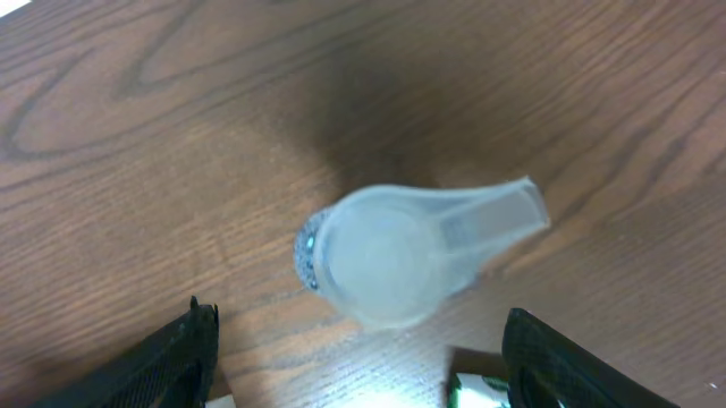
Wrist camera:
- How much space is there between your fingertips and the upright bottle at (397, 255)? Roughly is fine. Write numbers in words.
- twenty-four millimetres
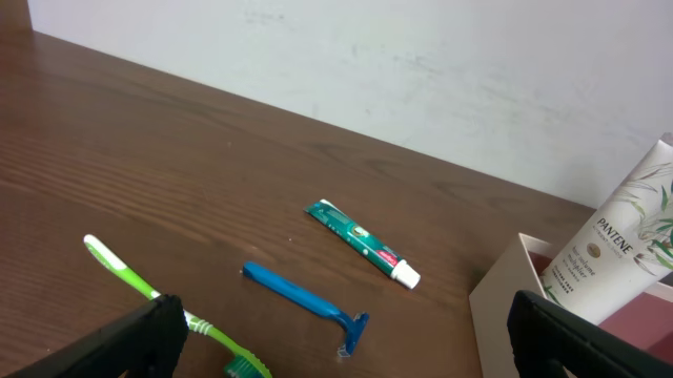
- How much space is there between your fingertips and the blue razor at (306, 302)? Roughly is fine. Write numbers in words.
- one hundred ninety-seven millimetres
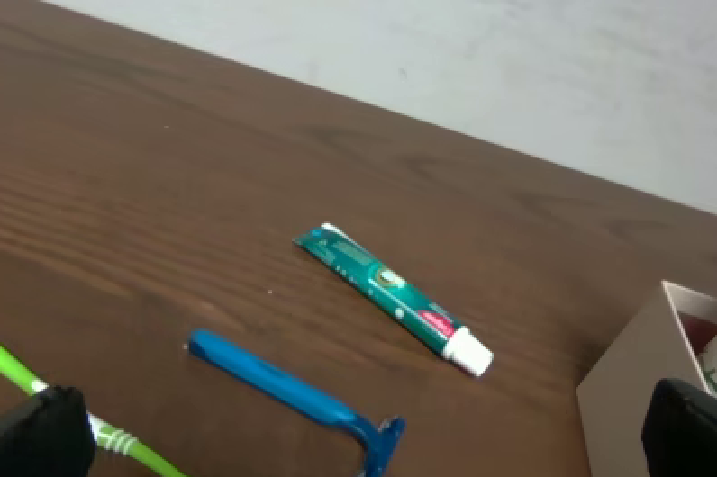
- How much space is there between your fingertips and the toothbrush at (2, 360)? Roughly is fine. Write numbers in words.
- two hundred thirty-one millimetres
